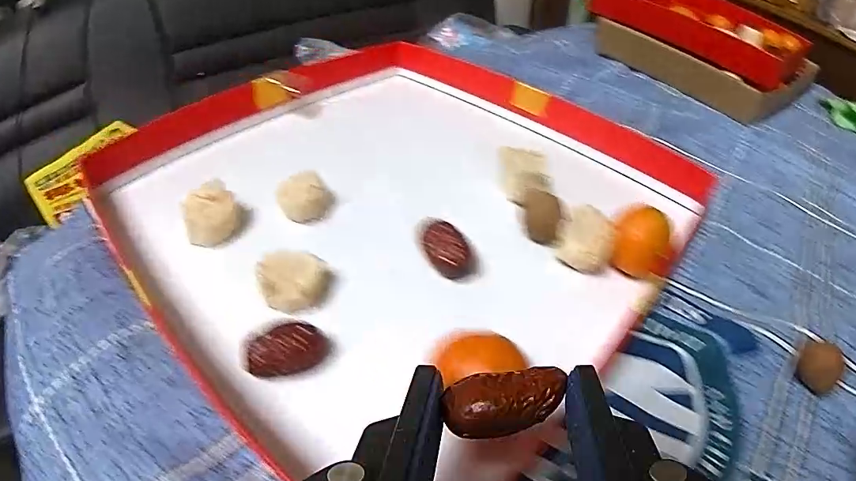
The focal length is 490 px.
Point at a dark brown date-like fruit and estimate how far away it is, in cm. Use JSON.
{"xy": [489, 405], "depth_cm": 11.1}
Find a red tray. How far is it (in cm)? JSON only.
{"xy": [647, 5], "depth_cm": 45.6}
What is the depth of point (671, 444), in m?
0.160
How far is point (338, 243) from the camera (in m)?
0.211
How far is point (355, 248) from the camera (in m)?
0.211
